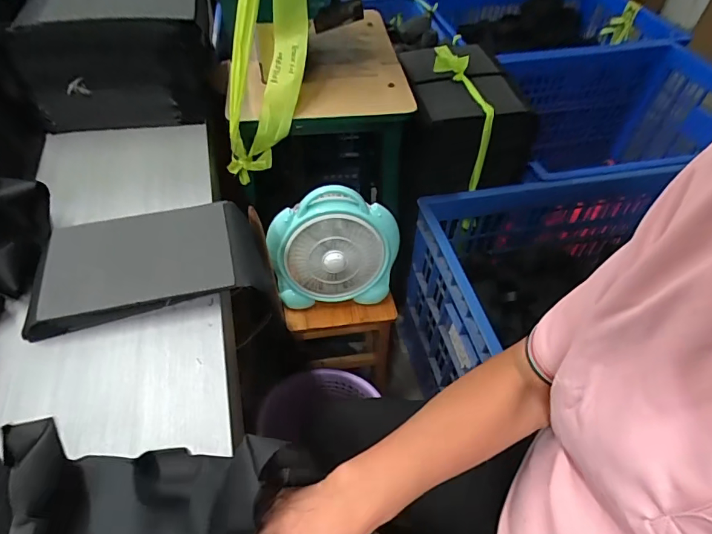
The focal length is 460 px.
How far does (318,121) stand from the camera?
82.5 cm

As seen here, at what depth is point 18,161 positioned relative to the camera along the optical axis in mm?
644

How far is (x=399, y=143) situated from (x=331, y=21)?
10.86 inches

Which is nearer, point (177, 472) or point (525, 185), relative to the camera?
point (177, 472)

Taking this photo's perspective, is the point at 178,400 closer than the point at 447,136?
Yes

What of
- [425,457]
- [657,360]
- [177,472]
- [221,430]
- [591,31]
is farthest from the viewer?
[591,31]

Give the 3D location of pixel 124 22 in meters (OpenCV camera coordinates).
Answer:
(-0.334, -0.348, 0.670)

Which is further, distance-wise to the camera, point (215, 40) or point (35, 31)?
point (215, 40)

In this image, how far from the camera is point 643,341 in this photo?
264 mm

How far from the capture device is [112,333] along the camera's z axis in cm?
49.9

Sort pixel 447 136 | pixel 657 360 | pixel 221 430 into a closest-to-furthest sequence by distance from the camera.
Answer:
pixel 657 360, pixel 221 430, pixel 447 136

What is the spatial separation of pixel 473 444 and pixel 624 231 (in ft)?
3.709

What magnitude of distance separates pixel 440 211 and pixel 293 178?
82.6 cm

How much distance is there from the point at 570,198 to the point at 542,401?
0.908 m

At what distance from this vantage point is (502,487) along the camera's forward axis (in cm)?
51.6

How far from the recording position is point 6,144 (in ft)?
2.078

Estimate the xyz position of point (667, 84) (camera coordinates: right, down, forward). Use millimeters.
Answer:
(1070, -619, 1708)

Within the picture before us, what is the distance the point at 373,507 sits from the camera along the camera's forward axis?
13.43 inches

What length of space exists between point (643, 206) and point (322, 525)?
1.252 metres

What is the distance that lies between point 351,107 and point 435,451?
66.8 cm

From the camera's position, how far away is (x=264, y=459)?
33.5 centimetres

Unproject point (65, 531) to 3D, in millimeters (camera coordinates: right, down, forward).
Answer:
(-212, 193, 307)

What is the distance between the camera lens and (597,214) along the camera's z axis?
1.250 metres
